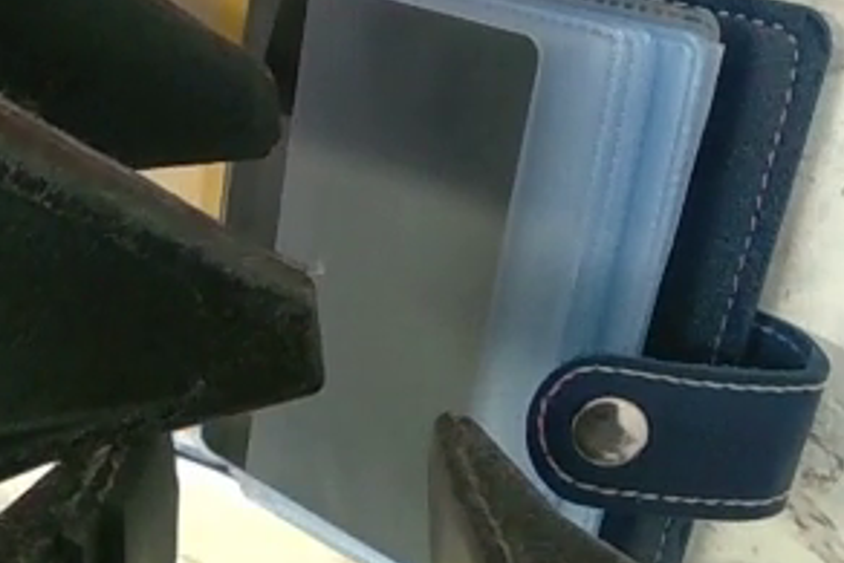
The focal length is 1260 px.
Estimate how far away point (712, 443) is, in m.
0.163
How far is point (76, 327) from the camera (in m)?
0.120
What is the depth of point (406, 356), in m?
0.197
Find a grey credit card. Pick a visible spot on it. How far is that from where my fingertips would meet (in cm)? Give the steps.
Where the fingertips would meet: at (298, 443), depth ≈ 14.9 cm
Grey credit card: at (382, 191), depth ≈ 19.4 cm
Ahead = object depth − fingertip depth = 19.4 − 14.9 = 4.5 cm
Right of the fingertips ≈ 1.1 cm
Down from the fingertips ≈ -3.3 cm
Total distance = √(ahead² + right² + down²) = √(4.5² + 1.1² + (-3.3)²) = 5.7 cm
